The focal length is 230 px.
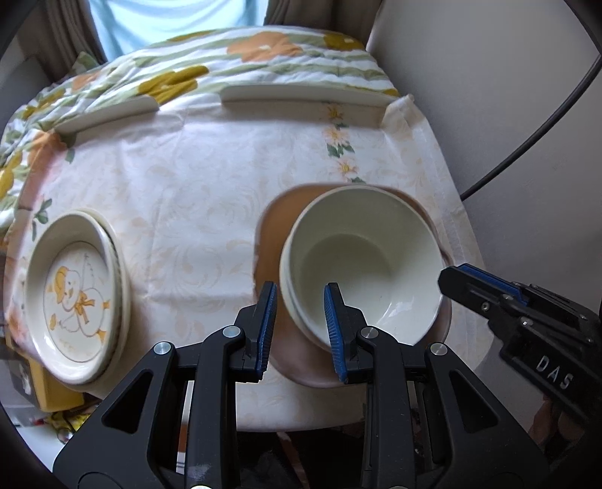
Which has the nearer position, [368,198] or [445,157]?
[368,198]

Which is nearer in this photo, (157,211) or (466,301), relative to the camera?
(466,301)

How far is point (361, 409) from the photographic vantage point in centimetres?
16.1

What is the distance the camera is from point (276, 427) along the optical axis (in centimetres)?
14.8

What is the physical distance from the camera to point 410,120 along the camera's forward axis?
0.838ft

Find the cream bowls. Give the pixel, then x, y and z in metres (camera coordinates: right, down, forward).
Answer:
[361, 260], at (0.043, 0.021, 0.164)

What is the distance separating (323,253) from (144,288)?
0.572ft

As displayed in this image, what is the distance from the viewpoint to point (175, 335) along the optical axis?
171mm

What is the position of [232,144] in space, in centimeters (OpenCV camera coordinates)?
(-8.6, -10.6, 26.3)

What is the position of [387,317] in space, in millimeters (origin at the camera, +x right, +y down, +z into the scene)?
(60, 61, 147)

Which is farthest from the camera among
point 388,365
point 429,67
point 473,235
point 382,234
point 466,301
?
point 429,67

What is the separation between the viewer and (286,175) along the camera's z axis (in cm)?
25.5

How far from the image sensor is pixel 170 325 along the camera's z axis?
0.570 feet

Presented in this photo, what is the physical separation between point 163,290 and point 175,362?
0.499 feet

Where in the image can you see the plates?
(72, 290)

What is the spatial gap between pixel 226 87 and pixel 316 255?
27.1cm

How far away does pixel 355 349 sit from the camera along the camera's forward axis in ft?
0.236

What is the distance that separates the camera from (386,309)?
0.154 m

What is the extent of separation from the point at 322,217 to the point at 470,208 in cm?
65.6
